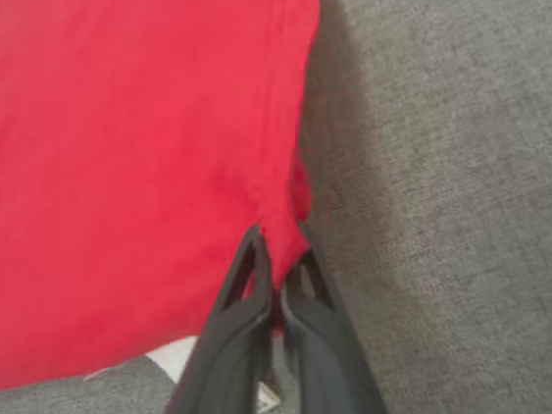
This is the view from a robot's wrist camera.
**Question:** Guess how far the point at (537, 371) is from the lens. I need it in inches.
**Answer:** Roughly 3.9in from the viewpoint.

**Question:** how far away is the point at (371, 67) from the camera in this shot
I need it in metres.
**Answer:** I'd say 0.135m.

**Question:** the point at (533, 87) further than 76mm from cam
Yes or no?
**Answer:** Yes

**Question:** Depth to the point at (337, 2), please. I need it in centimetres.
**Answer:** Around 14.8cm.

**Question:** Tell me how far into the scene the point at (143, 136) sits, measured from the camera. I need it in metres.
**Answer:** Somewhere near 0.167m.

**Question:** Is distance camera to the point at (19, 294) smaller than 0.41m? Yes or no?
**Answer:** Yes

